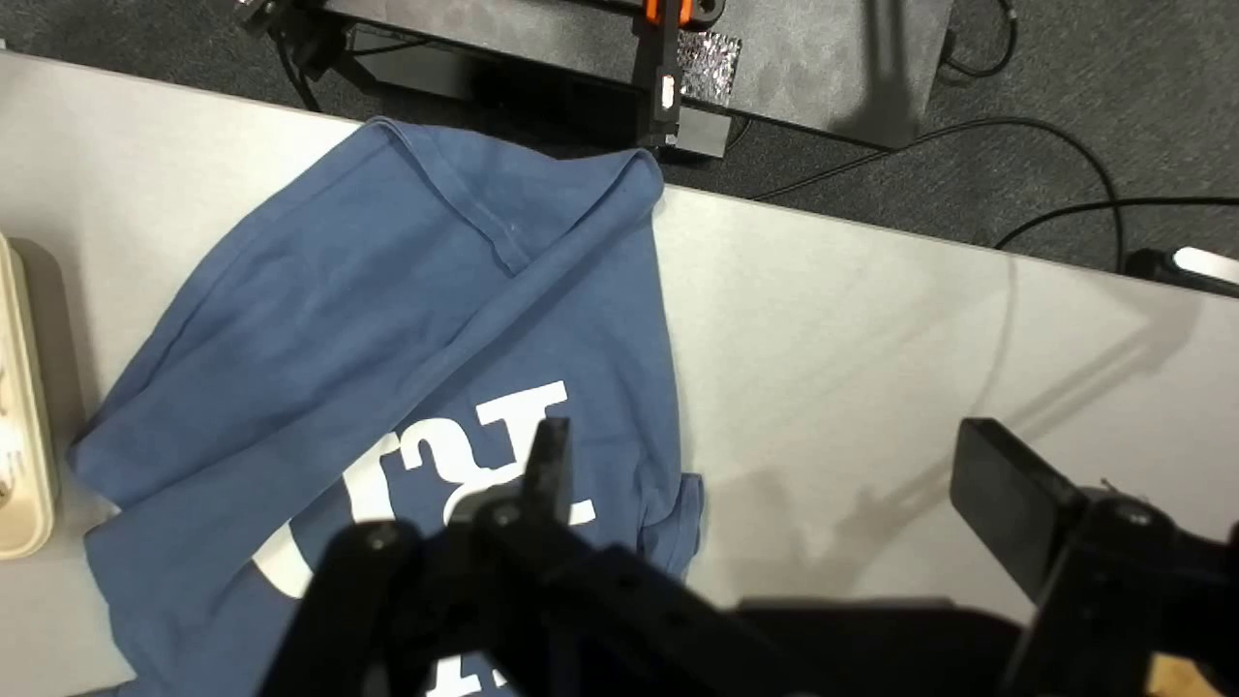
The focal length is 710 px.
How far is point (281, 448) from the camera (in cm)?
49.1
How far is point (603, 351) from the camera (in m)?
0.512
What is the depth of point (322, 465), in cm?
49.0
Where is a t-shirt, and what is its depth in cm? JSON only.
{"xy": [419, 308], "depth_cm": 50.0}
